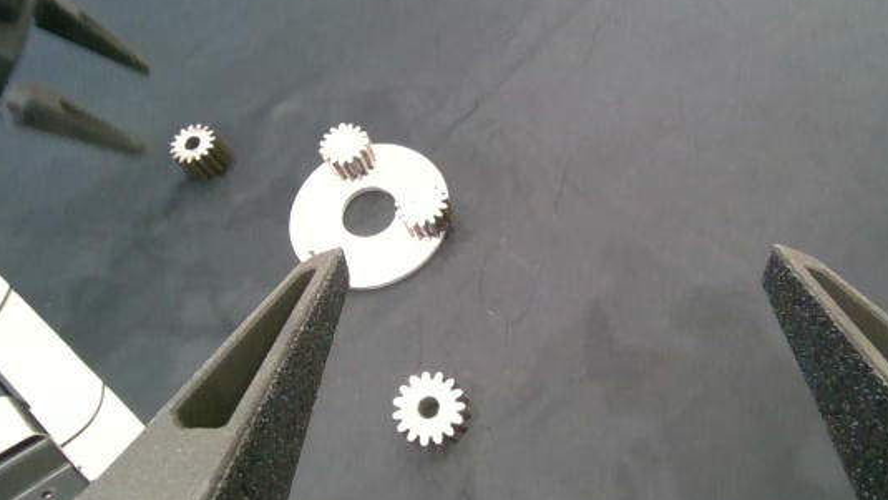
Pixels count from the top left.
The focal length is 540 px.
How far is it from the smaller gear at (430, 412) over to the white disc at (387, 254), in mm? Approximately 134 millimetres.
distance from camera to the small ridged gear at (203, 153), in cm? Somewhere near 47.4 centimetres.
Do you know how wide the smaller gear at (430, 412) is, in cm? About 5.1 centimetres across.
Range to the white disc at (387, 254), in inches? Around 17.5 inches.
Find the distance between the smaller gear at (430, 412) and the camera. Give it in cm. Its depth is about 39.9 centimetres.
